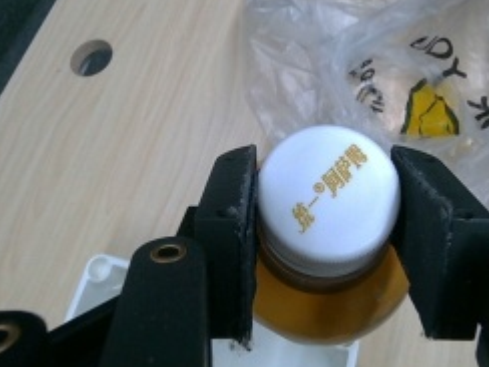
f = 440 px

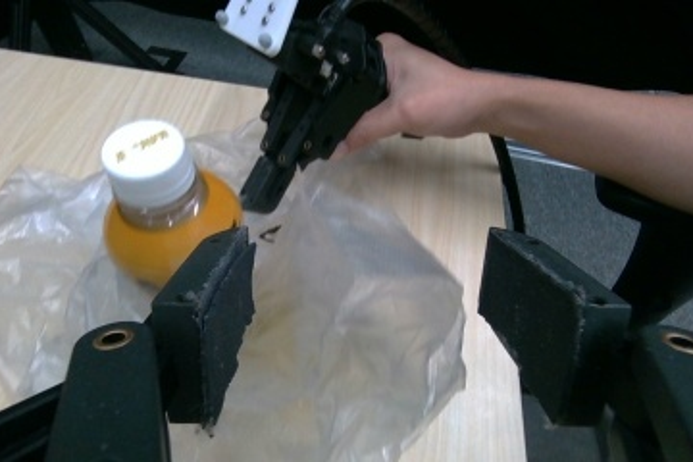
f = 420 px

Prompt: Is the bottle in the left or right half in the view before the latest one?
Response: right

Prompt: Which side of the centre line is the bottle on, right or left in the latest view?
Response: left

